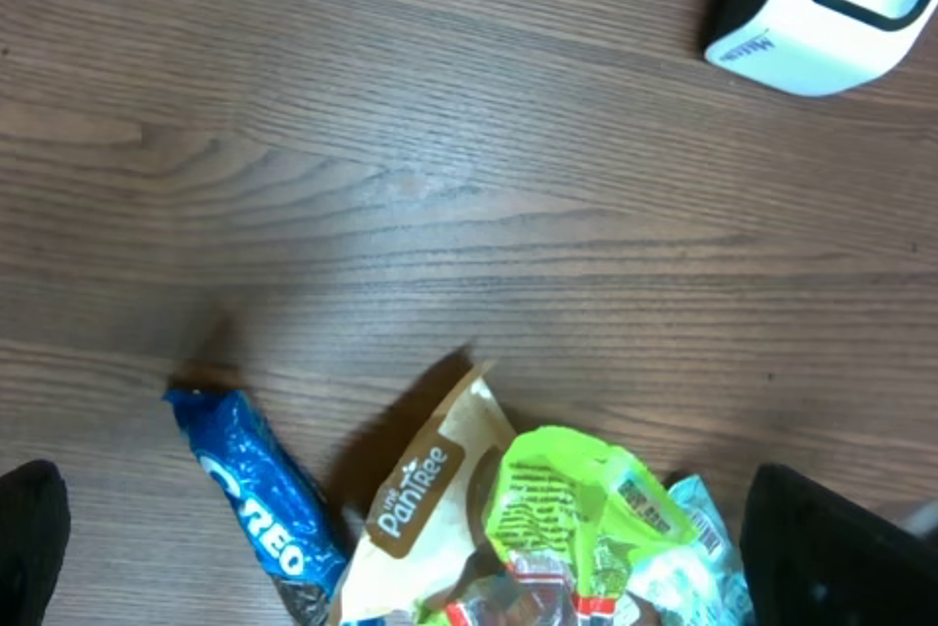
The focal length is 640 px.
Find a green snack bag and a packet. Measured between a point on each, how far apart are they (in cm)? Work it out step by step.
Green snack bag: at (583, 516), depth ≈ 30.9 cm
Packet: at (268, 489), depth ≈ 32.7 cm
Gap in the image plane ≈ 15.6 cm
Depth gap = 32.7 − 30.9 = 1.8 cm
Distance = √(gap in the image plane² + depth gap²) = √(15.6² + 1.8²) = 15.7 cm
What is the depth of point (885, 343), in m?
0.431
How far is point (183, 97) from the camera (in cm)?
33.7
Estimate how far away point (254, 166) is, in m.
0.348
